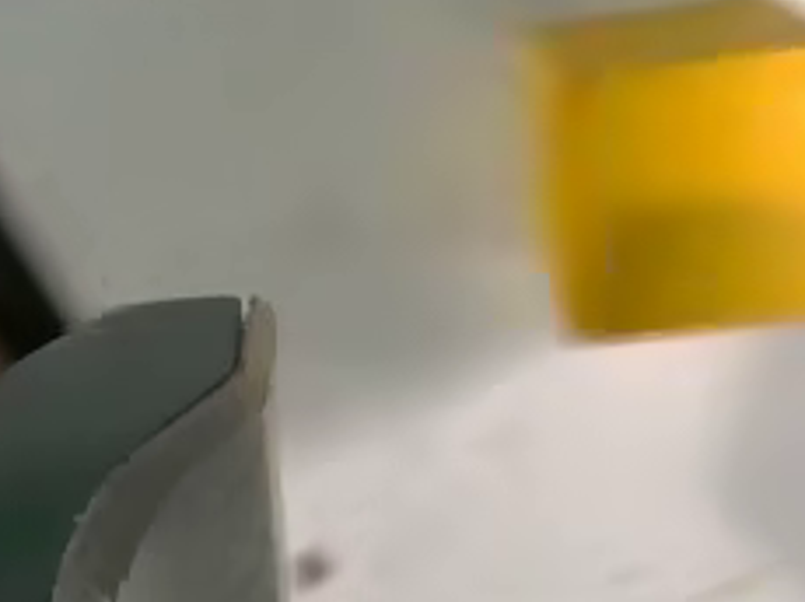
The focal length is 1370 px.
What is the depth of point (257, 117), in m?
0.227
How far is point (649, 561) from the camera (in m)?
0.262
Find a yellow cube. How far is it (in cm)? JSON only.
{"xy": [694, 127], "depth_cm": 18.7}
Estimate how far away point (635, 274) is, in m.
0.196
